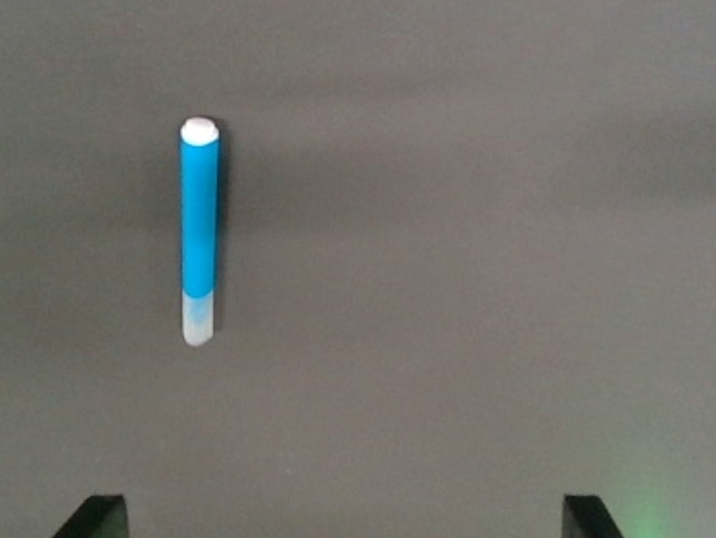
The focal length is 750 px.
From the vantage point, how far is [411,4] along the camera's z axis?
0.273 metres

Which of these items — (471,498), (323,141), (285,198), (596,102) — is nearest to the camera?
(596,102)

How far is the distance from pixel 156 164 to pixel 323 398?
0.565 feet

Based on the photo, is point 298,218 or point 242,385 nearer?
point 298,218

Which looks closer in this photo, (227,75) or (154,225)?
(227,75)

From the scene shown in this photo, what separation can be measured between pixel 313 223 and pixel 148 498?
11.40 inches

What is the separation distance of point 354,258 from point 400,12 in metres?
0.125

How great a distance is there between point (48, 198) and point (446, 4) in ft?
0.683

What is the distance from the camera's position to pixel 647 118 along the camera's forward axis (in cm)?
29.3

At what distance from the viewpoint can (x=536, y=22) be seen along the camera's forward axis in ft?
0.890

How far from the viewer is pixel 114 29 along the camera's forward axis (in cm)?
29.3

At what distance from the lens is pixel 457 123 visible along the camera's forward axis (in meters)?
0.304

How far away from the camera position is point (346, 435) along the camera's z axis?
1.496 ft

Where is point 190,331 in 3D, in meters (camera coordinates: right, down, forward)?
(-0.088, 0.033, 0.396)

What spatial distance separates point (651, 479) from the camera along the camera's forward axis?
0.453m

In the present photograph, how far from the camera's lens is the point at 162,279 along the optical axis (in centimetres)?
38.3

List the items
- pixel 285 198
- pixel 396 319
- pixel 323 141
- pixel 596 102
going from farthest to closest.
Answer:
pixel 396 319
pixel 285 198
pixel 323 141
pixel 596 102

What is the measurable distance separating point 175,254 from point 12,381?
0.540 feet

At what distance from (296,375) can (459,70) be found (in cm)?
20.7

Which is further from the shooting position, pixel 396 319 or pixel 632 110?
pixel 396 319

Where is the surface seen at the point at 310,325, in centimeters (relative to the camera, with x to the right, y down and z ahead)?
(-2.5, 3.0, 39.5)

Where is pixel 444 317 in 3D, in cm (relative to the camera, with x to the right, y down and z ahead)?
(4.4, 2.5, 37.9)

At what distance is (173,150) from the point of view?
1.079ft
